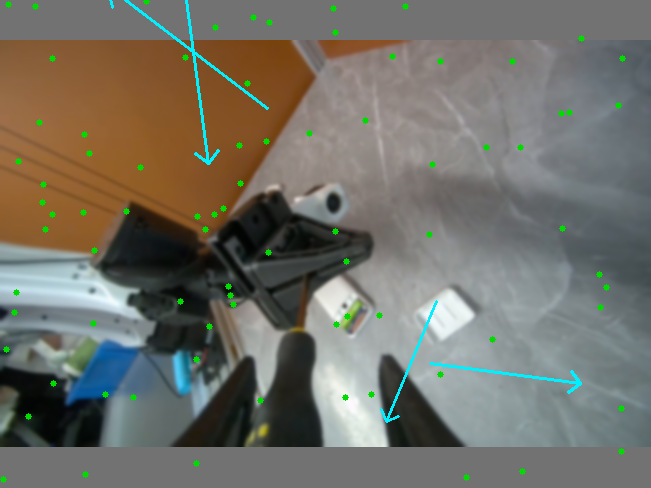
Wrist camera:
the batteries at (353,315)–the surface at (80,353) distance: 91.8 cm
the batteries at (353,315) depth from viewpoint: 32.7 cm
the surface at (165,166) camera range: 63.5 cm
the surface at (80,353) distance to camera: 71.6 cm
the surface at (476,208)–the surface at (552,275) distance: 10.0 cm
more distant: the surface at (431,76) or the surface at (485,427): the surface at (431,76)
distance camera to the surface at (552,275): 22.4 cm
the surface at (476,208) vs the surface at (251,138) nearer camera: the surface at (476,208)
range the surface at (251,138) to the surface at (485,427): 77.7 cm
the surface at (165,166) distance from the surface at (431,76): 67.5 cm
